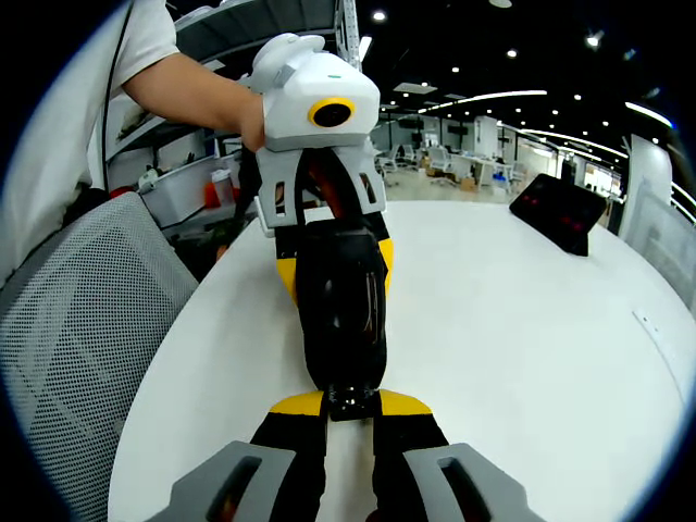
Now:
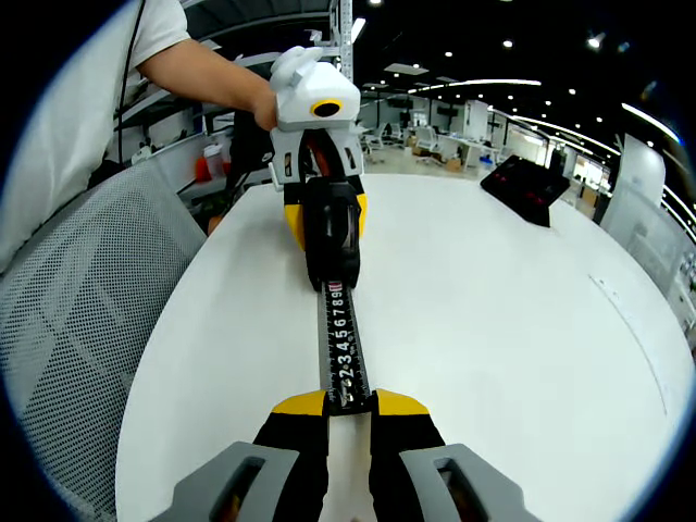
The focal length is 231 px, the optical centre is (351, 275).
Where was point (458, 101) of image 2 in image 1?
[467, 118]
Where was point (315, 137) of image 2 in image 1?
[319, 160]
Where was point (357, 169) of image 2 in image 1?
[378, 203]
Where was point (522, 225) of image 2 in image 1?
[559, 255]
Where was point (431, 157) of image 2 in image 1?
[445, 177]
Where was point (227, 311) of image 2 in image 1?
[211, 398]
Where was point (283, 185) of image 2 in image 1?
[273, 229]
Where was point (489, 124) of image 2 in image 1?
[500, 140]
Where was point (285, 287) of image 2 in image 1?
[284, 371]
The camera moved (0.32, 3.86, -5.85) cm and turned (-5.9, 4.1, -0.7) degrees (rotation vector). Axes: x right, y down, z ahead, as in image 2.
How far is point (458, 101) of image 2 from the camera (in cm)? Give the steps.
In image 1: (467, 118)
Lens distortion: too large to triangulate
Depth by eye ≈ 397.7 cm
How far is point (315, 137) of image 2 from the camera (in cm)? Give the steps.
In image 1: (319, 160)
Lens distortion: too large to triangulate
Depth by eye ≈ 20.9 cm
